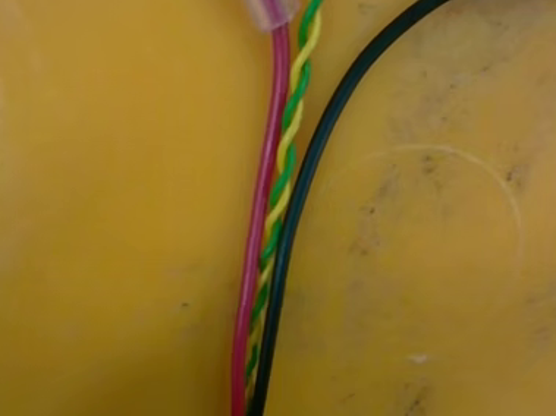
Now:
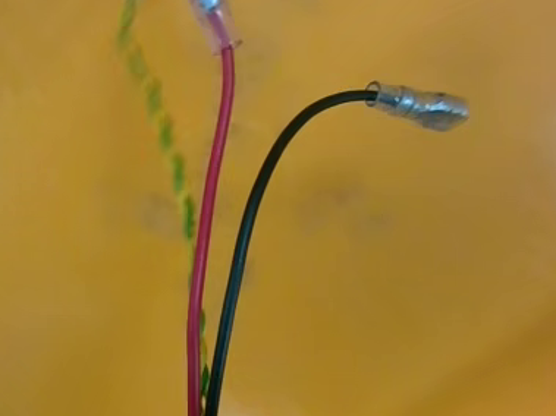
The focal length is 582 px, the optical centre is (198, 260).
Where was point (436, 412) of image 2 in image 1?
out of view
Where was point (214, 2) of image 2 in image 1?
moved
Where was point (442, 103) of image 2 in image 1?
out of view
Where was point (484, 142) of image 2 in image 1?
out of view
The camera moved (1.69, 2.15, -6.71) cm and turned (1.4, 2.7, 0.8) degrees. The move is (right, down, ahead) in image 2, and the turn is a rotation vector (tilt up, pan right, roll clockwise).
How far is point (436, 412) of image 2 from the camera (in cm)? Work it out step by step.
In image 1: out of view, so can't triangulate
Estimated depth ≈ 17.8 cm
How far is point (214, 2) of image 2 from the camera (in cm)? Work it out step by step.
In image 1: it moved, so can't triangulate
Estimated depth ≈ 13.2 cm
